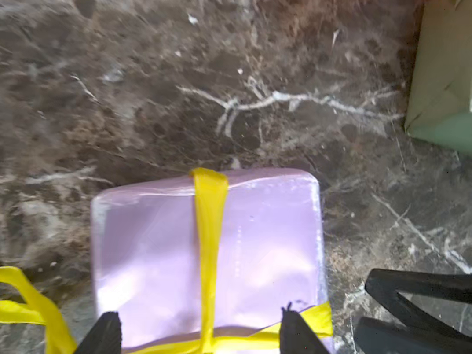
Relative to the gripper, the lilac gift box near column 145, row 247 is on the left.
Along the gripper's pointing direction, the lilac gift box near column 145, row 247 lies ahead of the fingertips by 5.4 cm.
